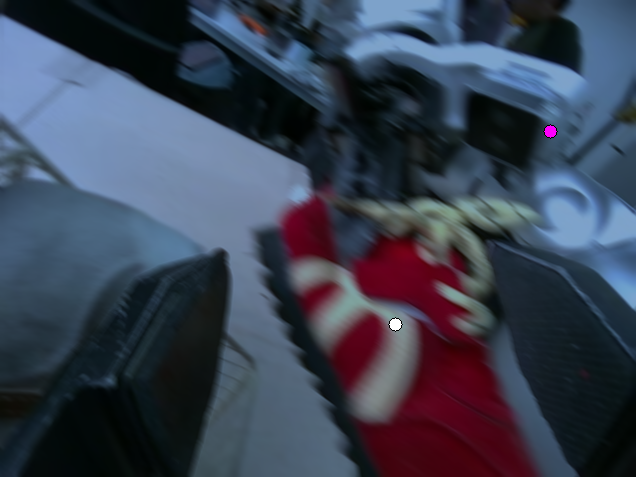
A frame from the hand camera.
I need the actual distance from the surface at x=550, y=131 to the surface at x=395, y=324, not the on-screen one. 0.108 m
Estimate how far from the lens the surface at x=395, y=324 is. Close to 0.138 m.
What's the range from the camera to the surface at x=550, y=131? About 0.167 m.
